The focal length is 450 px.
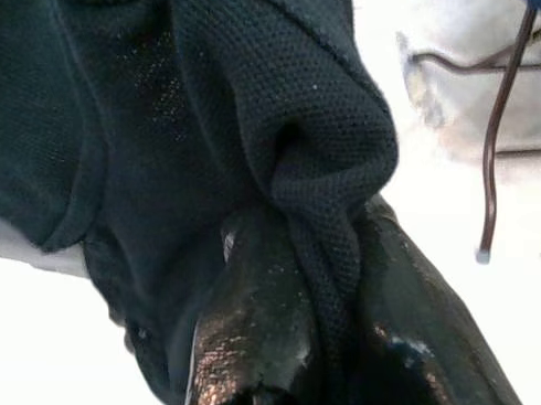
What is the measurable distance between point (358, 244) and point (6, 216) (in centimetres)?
11.9

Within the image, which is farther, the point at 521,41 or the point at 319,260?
the point at 521,41

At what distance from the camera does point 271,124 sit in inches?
2.38

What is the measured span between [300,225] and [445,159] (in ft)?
3.651

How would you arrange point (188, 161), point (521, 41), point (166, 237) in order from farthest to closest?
point (521, 41), point (166, 237), point (188, 161)

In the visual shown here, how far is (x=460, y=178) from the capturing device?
105.5 centimetres

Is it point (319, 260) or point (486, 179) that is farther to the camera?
point (486, 179)

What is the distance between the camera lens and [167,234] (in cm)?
11.0

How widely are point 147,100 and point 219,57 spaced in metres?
0.026

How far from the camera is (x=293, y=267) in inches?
2.43

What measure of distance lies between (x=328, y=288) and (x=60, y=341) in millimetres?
845

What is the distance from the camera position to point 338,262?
0.202 ft

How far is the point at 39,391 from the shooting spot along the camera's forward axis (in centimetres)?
73.4

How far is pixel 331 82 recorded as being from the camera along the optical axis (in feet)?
0.196

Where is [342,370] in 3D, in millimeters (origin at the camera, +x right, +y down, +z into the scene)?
(10, 23, 60)

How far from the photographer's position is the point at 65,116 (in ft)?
0.350

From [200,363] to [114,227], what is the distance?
75mm

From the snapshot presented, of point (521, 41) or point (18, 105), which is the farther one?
point (521, 41)

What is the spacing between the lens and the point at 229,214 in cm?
9.7

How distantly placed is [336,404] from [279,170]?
0.110ft

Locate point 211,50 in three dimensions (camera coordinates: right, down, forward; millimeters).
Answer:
(-8, -21, 61)

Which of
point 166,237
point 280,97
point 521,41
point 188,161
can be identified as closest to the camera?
point 280,97

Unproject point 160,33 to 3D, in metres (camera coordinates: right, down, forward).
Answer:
(-0.017, -0.026, 0.070)
